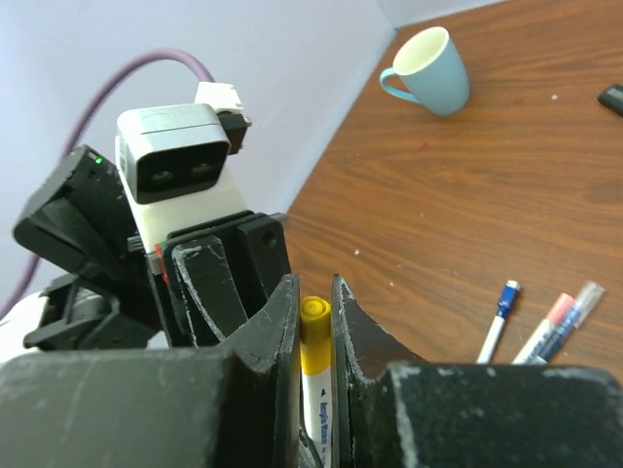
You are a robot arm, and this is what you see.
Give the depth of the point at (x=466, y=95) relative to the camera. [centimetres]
55.8 cm
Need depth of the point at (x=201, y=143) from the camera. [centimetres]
16.1 cm
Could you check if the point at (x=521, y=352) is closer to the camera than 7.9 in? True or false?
False
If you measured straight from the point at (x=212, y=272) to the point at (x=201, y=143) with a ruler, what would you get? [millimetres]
59 mm
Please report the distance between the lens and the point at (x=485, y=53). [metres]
0.591 m
